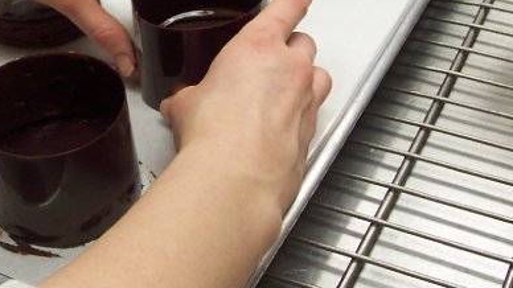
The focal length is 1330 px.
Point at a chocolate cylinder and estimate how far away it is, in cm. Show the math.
Position in the image: (56, 148)
Edge pixels: (39, 56), (73, 245)
Span in the image = sqrt((73 - 39)^2 + (245 - 56)^2) = 192 px
Actual span ≈ 9.1 cm
Distance = focal length * actual span / span in the image = 1330 * 9.1 / 192 = 63.0 cm
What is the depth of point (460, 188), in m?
0.654
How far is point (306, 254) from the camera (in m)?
0.630
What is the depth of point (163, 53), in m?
0.674
